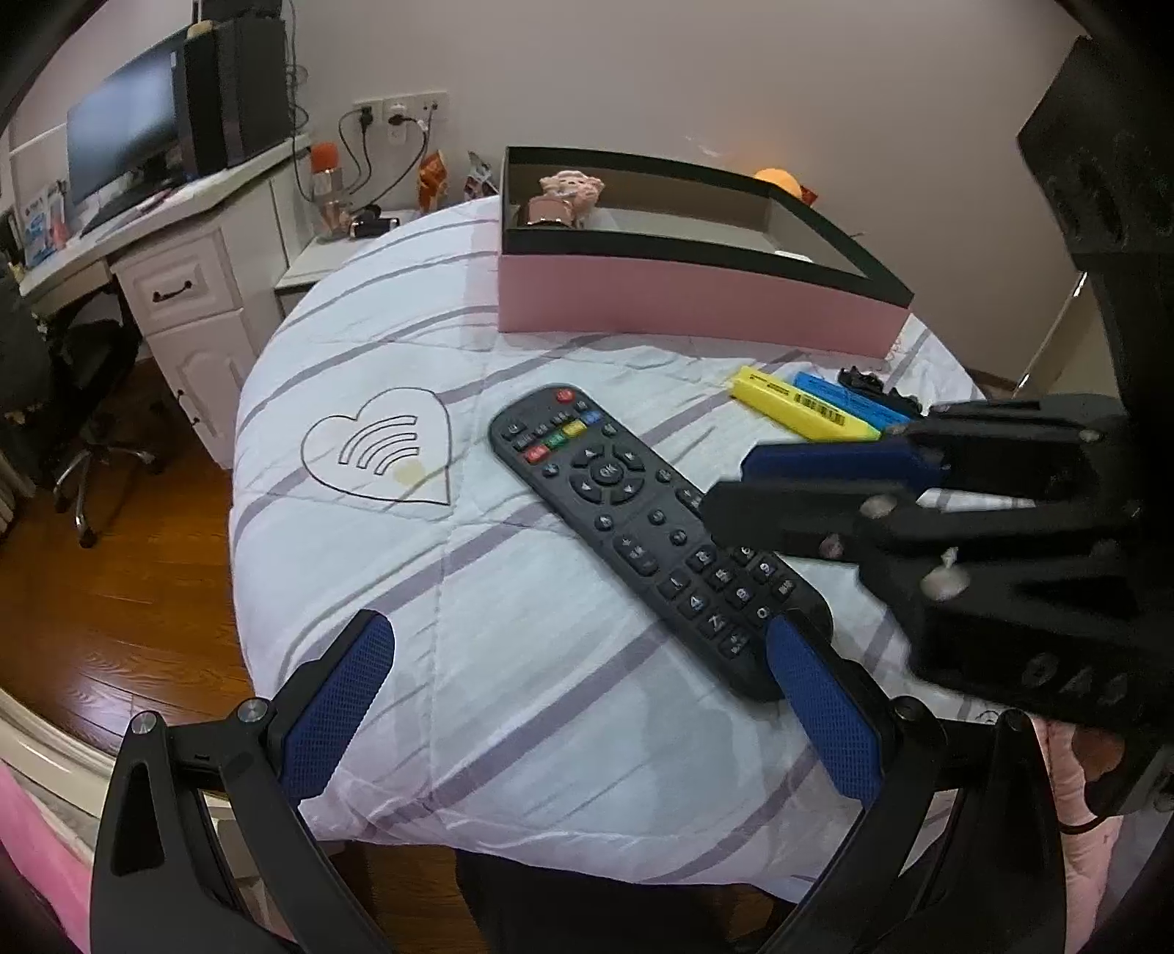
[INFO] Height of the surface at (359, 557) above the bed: 0.0 cm
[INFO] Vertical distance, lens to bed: 13.4 cm
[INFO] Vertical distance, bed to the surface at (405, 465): 0.0 cm
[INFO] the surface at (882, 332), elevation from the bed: 1.8 cm
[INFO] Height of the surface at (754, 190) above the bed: 4.1 cm
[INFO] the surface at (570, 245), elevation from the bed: 4.5 cm
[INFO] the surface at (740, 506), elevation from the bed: 5.1 cm
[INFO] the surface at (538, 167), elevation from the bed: 3.5 cm
